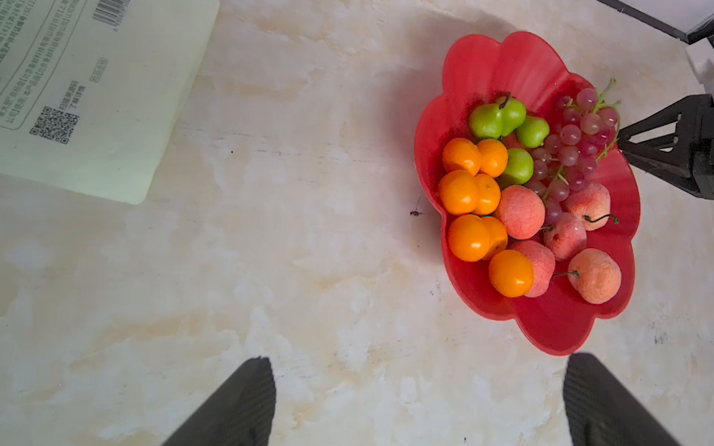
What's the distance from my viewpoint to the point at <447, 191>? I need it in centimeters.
28.4 centimeters
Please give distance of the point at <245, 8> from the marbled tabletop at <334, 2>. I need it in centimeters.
7.2 centimeters
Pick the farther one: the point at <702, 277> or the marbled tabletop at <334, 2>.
the point at <702, 277>
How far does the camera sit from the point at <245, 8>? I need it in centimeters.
28.4 centimeters
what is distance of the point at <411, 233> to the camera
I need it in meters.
0.313 meters
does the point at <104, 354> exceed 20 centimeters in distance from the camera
yes
